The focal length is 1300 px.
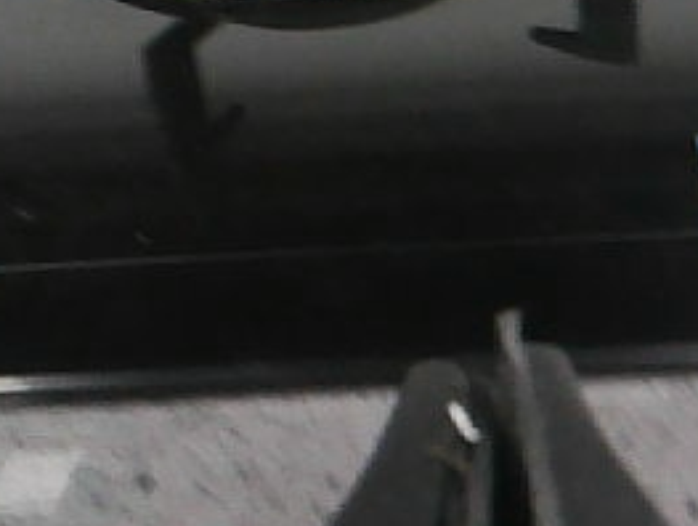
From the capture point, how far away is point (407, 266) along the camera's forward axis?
264 millimetres

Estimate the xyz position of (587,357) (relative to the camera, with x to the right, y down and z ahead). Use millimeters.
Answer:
(43, 17, 239)

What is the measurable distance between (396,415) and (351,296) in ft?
0.518

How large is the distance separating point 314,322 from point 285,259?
21mm

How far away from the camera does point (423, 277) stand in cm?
26.1

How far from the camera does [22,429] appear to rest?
0.252 m

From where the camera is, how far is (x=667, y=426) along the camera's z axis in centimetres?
23.1

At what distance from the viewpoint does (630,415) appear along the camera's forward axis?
9.20 inches

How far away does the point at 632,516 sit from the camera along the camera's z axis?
0.086 meters

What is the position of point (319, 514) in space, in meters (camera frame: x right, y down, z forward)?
(-0.005, 0.041, 0.227)

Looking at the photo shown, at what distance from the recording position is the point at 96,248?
28.2 cm

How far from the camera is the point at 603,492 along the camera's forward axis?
0.292 ft

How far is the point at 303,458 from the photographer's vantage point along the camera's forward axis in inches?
9.34

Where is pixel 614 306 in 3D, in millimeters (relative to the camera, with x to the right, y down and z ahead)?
(50, 8, 247)

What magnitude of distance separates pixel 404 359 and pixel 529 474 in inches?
6.01

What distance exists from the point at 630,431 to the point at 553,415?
137mm
